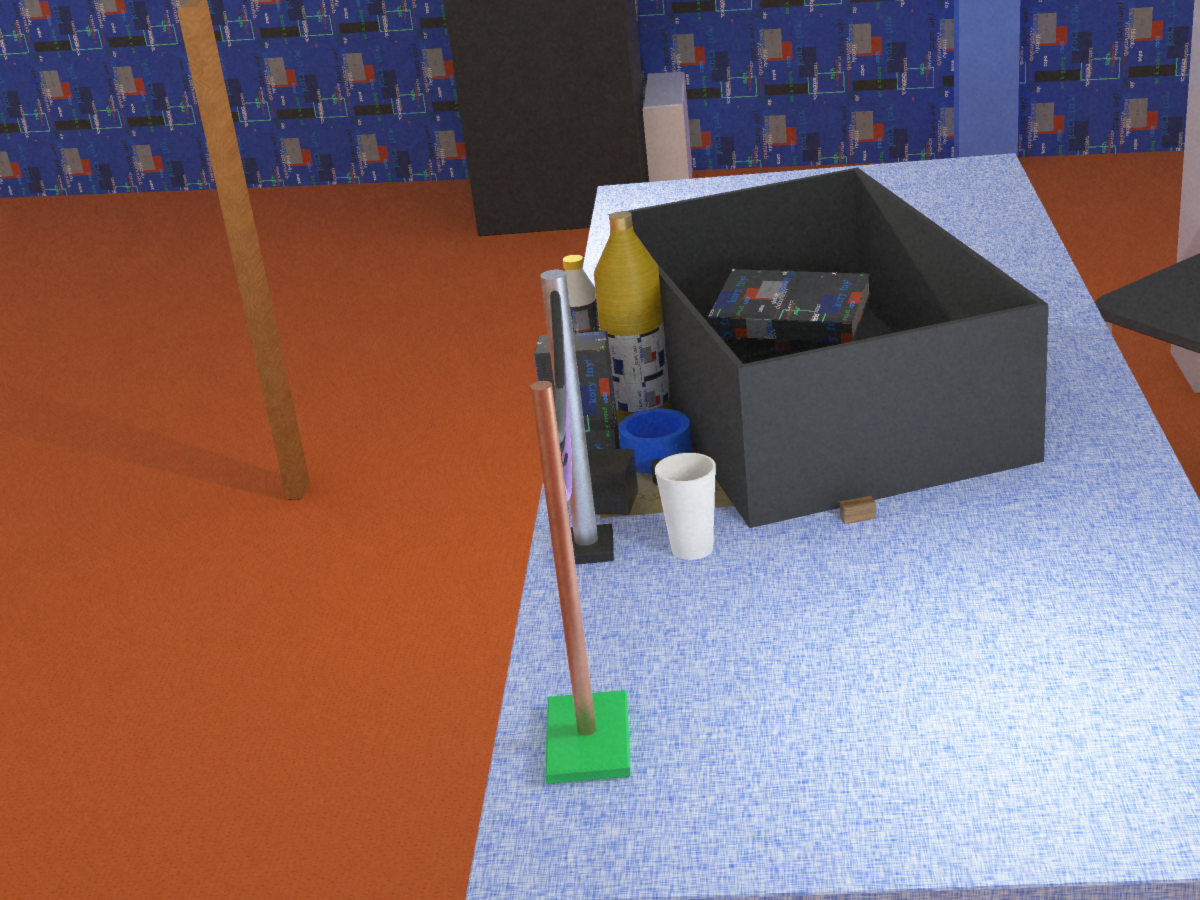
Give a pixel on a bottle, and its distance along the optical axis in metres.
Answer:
[632, 320], 2.172 metres

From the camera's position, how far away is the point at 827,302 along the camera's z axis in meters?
2.266

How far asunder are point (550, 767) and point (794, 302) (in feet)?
2.973

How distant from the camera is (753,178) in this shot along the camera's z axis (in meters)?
3.173

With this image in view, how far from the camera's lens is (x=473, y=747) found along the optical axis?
9.081 feet

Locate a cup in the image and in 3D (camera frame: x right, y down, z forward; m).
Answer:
(688,503), at (0.105, 0.063, 1.912)

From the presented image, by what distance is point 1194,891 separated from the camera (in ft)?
4.648

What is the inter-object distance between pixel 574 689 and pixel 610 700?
3.31 inches

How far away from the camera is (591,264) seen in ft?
9.368

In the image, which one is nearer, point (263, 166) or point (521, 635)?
point (521, 635)

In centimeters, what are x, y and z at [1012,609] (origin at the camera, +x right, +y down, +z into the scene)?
(45.9, 17.7, 179.8)

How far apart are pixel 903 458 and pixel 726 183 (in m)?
1.266

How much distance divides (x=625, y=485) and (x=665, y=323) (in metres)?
0.283

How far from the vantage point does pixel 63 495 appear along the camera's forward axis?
375.7 centimetres

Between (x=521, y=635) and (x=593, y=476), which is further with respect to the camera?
(x=593, y=476)

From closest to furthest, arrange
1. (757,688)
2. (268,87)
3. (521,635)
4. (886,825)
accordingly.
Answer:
(886,825) → (757,688) → (521,635) → (268,87)

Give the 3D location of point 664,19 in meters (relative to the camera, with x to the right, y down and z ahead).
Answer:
(0.205, -1.369, 5.144)

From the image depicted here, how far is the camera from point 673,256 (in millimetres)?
2474

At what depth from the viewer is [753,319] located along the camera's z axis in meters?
2.257
